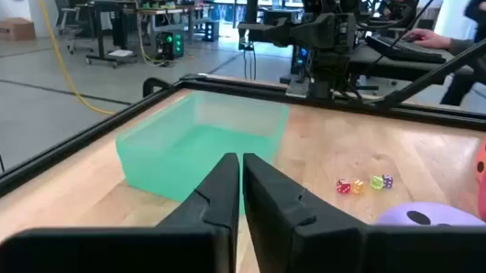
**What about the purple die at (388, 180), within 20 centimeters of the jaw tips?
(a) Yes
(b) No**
(b)

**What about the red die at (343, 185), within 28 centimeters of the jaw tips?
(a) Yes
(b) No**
(b)

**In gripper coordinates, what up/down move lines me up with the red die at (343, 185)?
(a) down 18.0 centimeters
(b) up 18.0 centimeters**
(a)

